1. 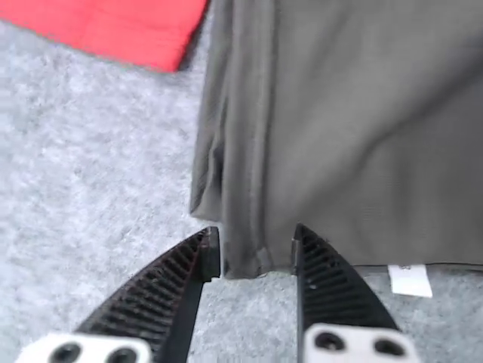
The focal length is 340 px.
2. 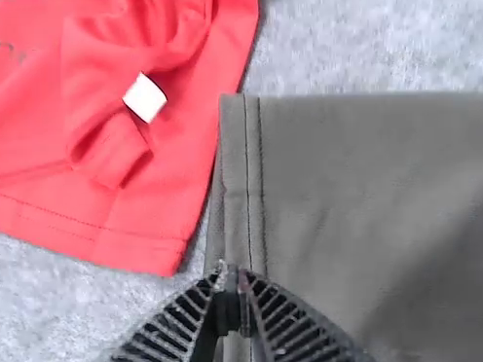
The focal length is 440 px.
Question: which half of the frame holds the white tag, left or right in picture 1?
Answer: right

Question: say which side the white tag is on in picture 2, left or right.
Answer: left

